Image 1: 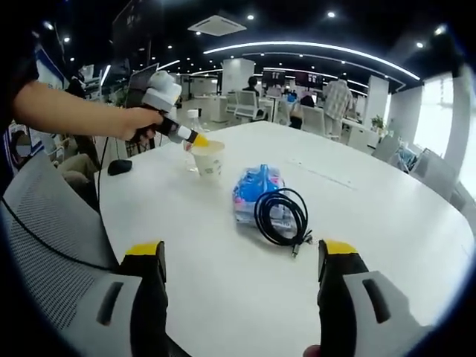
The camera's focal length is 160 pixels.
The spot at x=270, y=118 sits 3.26 m from the camera.
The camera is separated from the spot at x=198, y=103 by 4.83 m.
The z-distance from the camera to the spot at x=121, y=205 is 0.30 m.
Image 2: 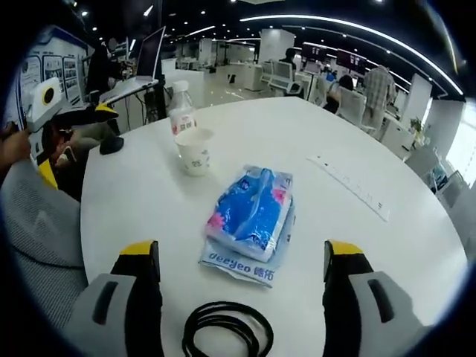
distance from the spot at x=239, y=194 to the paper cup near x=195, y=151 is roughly 0.11 m
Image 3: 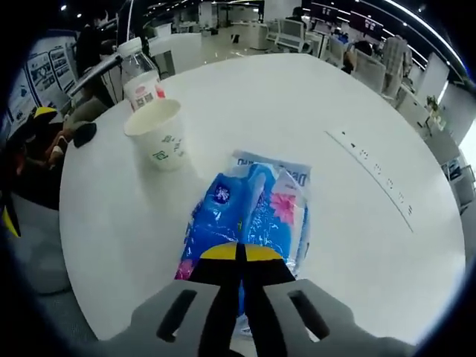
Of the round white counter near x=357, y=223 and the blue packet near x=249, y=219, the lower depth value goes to the blue packet.
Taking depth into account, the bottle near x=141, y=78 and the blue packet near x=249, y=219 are 0.22 m apart.
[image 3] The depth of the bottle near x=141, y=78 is 0.15 m.
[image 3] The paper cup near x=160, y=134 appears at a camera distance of 0.15 m.
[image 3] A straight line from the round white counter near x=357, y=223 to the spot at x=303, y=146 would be 0.15 m long.
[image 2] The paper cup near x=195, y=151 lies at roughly 0.27 m from the camera.
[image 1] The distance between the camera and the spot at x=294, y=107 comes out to 2.24 m.
